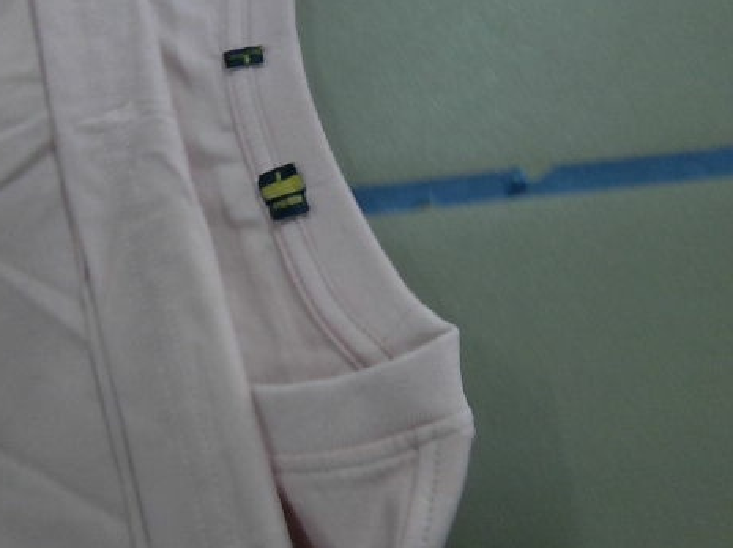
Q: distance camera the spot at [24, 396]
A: 0.186 meters from the camera.
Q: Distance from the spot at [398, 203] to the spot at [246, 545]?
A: About 0.101 meters.
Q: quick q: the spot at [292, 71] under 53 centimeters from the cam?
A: Yes.
